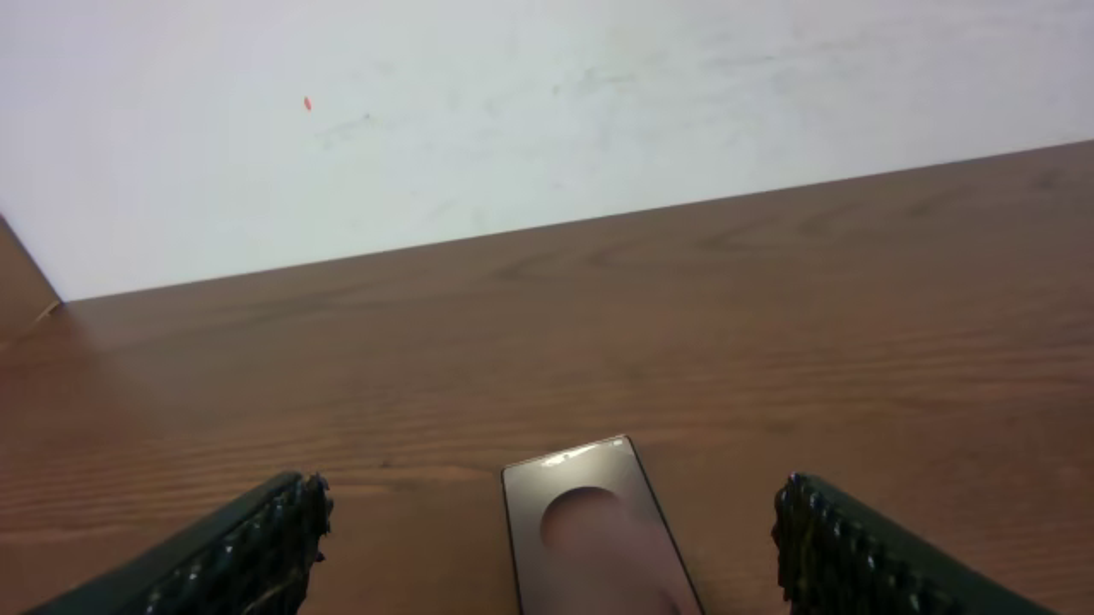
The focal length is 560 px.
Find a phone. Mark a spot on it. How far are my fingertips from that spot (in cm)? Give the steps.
Where the fingertips would meet: at (546, 504), depth ≈ 9.5 cm
Phone: at (599, 564), depth ≈ 25.1 cm
Ahead = object depth - fingertip depth = 25.1 - 9.5 = 15.6 cm
Right of the fingertips ≈ 2.2 cm
Down from the fingertips ≈ 8.3 cm
Straight-line distance = sqrt(ahead^2 + right^2 + down^2) = sqrt(15.6^2 + 2.2^2 + 8.3^2) = 17.8 cm
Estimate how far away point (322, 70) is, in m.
0.53
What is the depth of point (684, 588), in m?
0.23
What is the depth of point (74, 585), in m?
0.29
